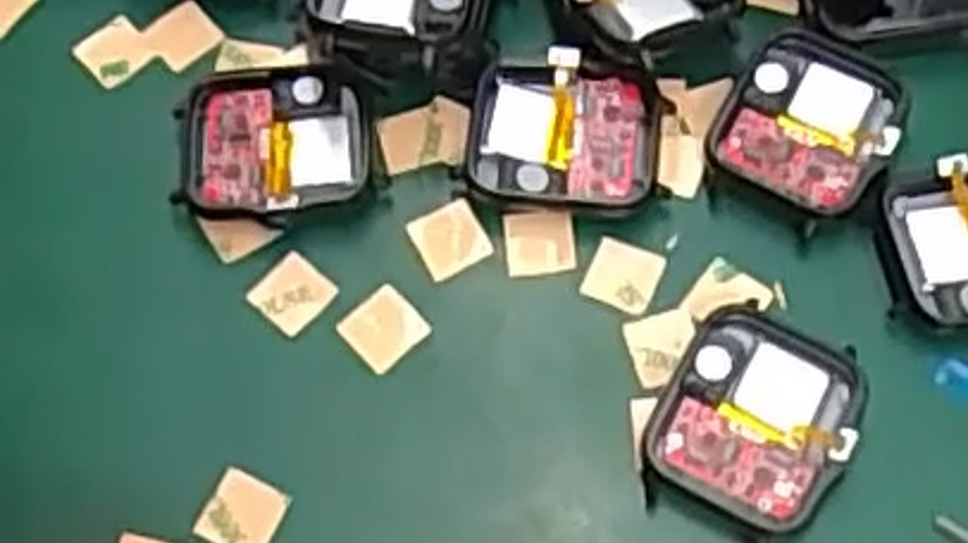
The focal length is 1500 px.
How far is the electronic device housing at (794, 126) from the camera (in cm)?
34.2
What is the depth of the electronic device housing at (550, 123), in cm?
34.3
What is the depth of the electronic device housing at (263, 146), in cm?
34.6
